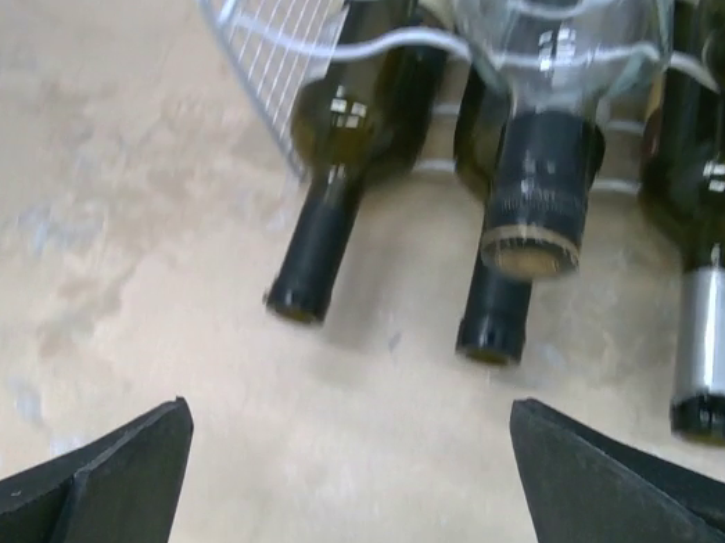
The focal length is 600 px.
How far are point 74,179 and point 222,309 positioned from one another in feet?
0.519

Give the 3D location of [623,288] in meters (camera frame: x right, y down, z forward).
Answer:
(0.135, 0.009, 0.311)

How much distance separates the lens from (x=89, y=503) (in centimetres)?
8.8

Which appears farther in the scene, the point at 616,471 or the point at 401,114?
the point at 401,114

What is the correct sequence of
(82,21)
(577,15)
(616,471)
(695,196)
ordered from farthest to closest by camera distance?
(82,21) > (695,196) > (577,15) > (616,471)

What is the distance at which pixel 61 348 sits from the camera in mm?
359

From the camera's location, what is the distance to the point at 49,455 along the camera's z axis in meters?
0.334

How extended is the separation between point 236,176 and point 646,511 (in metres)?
0.342

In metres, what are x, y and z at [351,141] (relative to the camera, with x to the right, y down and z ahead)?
(-0.006, -0.065, 0.303)

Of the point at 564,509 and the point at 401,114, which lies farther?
the point at 401,114

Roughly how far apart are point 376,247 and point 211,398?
0.408 feet

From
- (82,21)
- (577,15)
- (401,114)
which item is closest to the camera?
(577,15)

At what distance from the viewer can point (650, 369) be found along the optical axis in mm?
293

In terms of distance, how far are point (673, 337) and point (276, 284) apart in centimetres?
19.7

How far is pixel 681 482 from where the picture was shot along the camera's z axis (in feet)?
0.280

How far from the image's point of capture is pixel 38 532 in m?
0.074

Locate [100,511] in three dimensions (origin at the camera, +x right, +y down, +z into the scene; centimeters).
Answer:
(-4.0, 3.7, 9.2)

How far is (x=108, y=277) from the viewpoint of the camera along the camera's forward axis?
0.373 metres

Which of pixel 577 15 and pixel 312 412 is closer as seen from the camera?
pixel 577 15

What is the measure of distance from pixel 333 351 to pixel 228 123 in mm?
180

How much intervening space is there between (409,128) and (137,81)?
241 millimetres

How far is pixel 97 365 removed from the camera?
35.1 centimetres

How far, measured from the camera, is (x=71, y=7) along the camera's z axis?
1.606 feet
